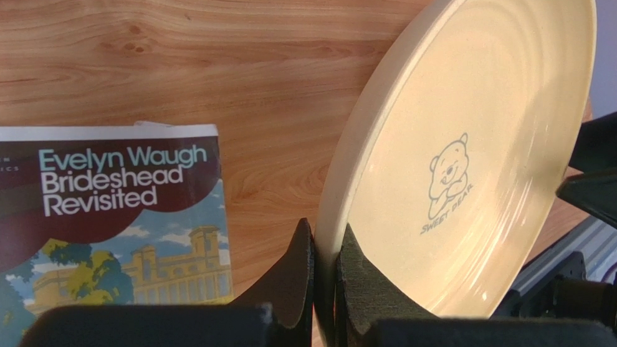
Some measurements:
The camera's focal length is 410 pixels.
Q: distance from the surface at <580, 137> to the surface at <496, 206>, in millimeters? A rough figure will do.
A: 102mm
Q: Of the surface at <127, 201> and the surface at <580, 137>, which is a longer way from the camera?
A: the surface at <580, 137>
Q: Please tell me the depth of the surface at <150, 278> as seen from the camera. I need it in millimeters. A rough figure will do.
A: 208mm
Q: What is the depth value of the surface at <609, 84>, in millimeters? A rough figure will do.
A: 659mm
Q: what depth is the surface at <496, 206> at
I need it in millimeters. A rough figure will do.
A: 215mm
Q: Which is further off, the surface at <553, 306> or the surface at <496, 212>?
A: the surface at <553, 306>
